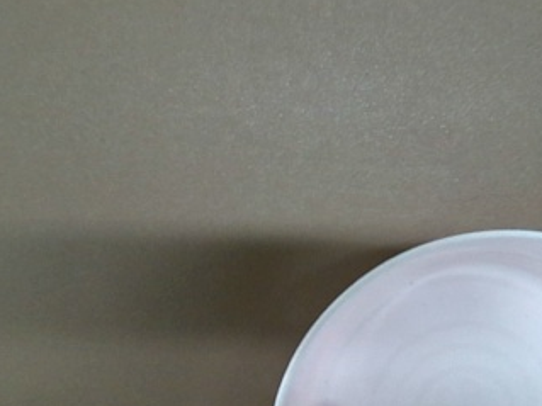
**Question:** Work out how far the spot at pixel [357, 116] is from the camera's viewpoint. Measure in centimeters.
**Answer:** Looks like 19.5 cm.

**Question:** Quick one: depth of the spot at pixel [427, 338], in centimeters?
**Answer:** It's about 19.3 cm away.

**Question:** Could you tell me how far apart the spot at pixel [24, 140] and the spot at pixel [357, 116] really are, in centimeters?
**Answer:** Somewhere around 10.1 cm.

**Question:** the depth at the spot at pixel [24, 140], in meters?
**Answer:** Depth: 0.204 m.

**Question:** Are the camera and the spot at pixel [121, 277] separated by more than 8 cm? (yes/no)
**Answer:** Yes.

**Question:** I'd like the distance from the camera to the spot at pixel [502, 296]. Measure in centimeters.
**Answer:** 19.0 cm, roughly.

